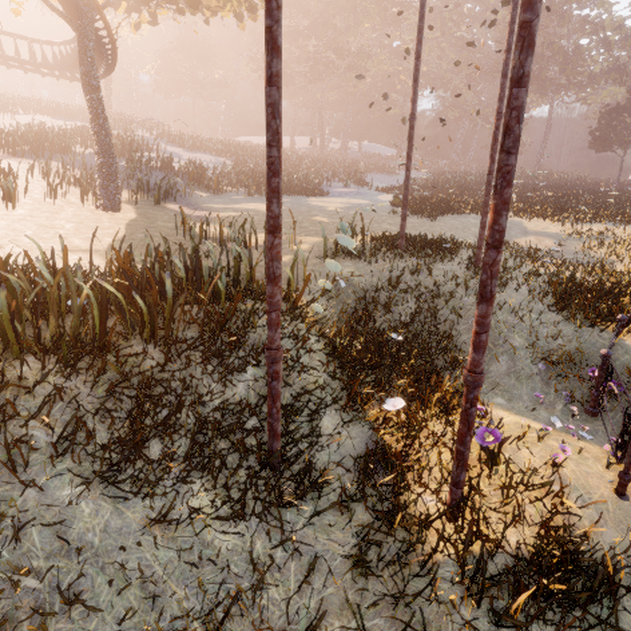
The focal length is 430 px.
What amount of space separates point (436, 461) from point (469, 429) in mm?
1384

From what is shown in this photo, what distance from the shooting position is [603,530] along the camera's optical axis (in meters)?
4.44

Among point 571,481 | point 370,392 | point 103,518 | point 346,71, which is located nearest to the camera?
point 103,518

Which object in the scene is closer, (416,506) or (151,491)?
(151,491)

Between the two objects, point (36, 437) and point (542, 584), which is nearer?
point (542, 584)

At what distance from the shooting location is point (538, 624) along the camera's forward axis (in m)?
3.82

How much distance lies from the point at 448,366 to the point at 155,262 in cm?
560

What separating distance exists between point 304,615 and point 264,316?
4.23m

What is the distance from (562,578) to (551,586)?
120 millimetres

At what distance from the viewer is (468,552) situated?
161 inches

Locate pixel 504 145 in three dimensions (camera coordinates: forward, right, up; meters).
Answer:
(3.51, 1.60, 1.45)

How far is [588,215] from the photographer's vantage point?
1938 cm

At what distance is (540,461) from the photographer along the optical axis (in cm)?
554

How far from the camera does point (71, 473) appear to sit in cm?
430

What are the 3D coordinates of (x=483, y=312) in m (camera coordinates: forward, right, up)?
(4.05, 1.59, 0.05)

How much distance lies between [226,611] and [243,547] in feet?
2.35

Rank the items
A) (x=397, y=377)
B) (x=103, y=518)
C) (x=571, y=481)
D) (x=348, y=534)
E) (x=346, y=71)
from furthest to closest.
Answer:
(x=346, y=71)
(x=397, y=377)
(x=571, y=481)
(x=348, y=534)
(x=103, y=518)

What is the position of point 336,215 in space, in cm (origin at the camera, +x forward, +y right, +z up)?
(1880, 93, 452)

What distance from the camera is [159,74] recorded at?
5114cm

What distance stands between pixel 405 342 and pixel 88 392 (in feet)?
20.1

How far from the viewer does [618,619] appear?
397cm

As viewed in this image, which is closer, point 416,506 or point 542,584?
point 542,584

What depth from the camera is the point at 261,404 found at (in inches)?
231
